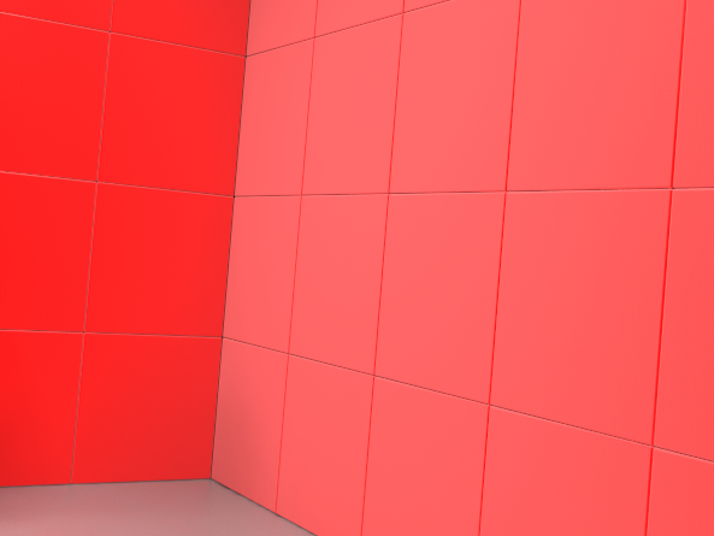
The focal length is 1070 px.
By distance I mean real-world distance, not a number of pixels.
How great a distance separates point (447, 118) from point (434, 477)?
90 cm

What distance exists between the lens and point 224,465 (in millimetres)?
3695

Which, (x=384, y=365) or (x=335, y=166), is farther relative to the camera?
(x=335, y=166)

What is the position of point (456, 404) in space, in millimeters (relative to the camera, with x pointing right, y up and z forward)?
(242, -330, 2609)

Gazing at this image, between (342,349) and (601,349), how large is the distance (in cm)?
103

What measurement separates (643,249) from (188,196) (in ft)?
6.39

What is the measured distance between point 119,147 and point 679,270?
2096 mm

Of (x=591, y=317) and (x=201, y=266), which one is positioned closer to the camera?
(x=591, y=317)

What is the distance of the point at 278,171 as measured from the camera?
11.5ft

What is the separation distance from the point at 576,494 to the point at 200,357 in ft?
5.92

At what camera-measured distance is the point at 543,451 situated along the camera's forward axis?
2.34 meters

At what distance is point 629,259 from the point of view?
216 centimetres

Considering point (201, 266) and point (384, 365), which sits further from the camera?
point (201, 266)

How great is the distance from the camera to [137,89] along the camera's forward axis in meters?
3.57

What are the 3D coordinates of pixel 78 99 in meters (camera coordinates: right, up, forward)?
(-0.91, 0.55, 3.47)

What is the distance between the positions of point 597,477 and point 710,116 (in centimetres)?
76

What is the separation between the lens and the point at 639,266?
2134mm

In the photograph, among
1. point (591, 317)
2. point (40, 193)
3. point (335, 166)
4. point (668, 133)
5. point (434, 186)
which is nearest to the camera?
point (668, 133)

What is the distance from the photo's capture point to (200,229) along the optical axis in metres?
3.71

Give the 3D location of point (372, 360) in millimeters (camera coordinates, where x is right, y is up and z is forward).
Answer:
(43, -254, 2942)

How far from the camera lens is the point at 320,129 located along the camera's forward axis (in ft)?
10.7

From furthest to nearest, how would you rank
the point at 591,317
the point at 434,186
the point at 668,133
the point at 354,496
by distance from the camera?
the point at 354,496 → the point at 434,186 → the point at 591,317 → the point at 668,133

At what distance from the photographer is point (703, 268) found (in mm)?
2000
